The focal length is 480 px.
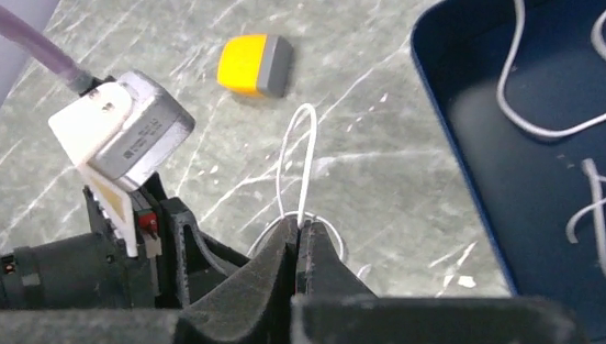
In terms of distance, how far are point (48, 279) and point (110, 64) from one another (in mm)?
303

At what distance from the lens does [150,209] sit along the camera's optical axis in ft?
0.719

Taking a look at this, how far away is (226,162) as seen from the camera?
0.373 metres

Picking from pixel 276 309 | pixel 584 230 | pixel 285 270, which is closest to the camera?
pixel 276 309

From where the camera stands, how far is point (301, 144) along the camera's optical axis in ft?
1.124

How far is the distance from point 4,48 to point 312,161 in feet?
1.342

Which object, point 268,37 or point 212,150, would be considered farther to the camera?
point 212,150

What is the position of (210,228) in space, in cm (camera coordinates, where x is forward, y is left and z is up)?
(36.7, 7.1, -4.3)

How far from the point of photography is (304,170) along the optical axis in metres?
0.336

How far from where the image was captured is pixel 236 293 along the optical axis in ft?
0.285

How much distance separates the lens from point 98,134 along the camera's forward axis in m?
0.187

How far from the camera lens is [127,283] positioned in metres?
0.214

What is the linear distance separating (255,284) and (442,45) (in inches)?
9.12

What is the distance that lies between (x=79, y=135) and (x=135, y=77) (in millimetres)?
32

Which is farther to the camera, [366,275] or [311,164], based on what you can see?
[311,164]

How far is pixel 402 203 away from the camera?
29.8cm

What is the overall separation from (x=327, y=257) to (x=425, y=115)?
215 mm

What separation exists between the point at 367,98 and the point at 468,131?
0.073 meters

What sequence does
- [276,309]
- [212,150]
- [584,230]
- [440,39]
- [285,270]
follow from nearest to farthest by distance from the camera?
[276,309]
[285,270]
[584,230]
[440,39]
[212,150]

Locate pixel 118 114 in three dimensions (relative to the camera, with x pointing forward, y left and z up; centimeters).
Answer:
(18.9, 7.2, 2.2)

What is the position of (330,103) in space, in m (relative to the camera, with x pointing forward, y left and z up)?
(0.338, -0.020, 0.048)

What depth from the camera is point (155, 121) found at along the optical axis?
0.193 metres

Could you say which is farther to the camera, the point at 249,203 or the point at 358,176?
the point at 249,203
